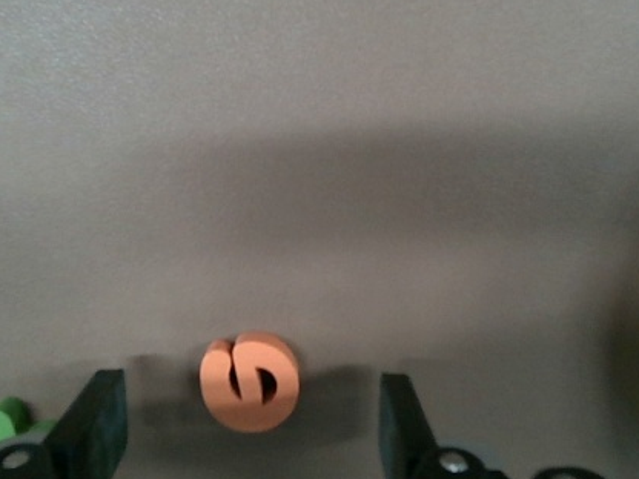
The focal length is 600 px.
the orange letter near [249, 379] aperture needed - 26 millimetres
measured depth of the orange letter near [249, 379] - 156 millimetres
